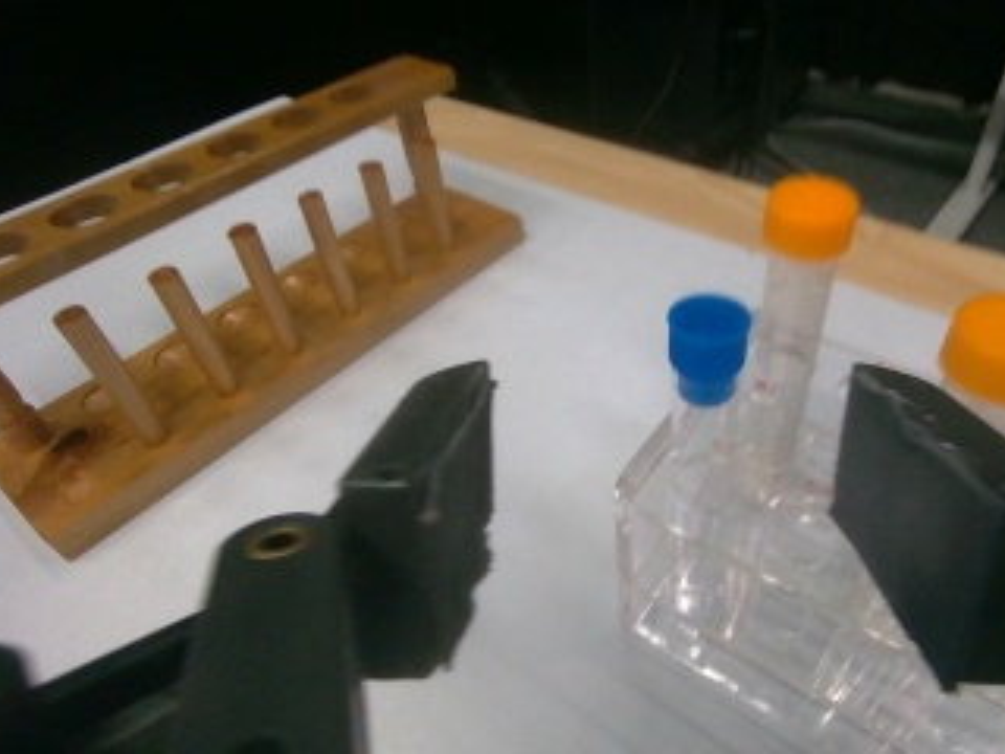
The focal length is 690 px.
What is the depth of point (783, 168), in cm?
167.0
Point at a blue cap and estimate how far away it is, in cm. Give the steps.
Pixel: (708, 318)
Edge pixels: (708, 296), (708, 403)
Size in pixels = 403 - 296 = 107 px
Actual size ≈ 2.2 cm
Distance = focal length × actual size / size in pixels = 690 × 2.2 / 107 = 14.2 cm
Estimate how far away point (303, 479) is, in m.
0.257
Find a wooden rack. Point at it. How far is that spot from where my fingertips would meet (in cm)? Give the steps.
Where the fingertips would meet: pixel (652, 415), depth ≈ 11.2 cm
Wooden rack: pixel (83, 457), depth ≈ 24.8 cm
Forward = object depth - fingertip depth = 24.8 - 11.2 = 13.6 cm
Right of the fingertips ≈ -19.8 cm
Down from the fingertips ≈ 2.3 cm
Straight-line distance = √(forward² + right² + down²) = √(13.6² + (-19.8)² + 2.3²) = 24.1 cm
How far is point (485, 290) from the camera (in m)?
0.337
